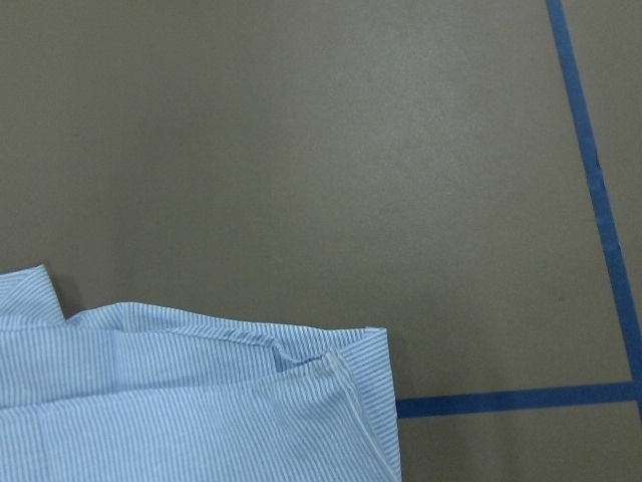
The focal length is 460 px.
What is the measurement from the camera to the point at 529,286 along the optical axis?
0.263 metres

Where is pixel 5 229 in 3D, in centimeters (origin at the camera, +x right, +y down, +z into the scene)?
(-20.0, -0.6, 29.2)

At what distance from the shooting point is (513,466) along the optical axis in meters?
0.240

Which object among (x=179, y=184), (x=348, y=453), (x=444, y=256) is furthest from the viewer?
(x=179, y=184)

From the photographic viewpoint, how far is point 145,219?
287 millimetres

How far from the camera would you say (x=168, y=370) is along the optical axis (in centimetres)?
25.9

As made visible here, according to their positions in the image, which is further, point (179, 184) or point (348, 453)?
point (179, 184)

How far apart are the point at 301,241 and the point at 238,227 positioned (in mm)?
40

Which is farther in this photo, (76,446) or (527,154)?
(527,154)

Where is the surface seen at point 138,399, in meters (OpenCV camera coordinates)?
(-0.101, 0.088, 0.255)

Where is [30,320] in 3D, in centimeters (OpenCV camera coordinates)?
(-16.7, 4.7, 26.6)

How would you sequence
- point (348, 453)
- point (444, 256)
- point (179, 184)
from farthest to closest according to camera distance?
point (179, 184)
point (444, 256)
point (348, 453)

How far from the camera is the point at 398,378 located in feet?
0.834

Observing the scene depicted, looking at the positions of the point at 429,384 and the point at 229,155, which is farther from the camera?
the point at 229,155

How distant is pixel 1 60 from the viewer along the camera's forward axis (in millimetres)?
324

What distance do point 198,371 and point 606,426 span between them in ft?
0.722

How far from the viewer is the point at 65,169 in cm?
30.0

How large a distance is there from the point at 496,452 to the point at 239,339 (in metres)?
0.149

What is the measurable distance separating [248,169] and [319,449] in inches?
6.56

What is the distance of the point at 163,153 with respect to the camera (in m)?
0.298

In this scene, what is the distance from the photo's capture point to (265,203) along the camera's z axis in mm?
283

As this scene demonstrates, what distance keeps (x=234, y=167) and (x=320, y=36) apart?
10.8 cm

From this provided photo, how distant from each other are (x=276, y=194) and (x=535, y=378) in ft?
0.588
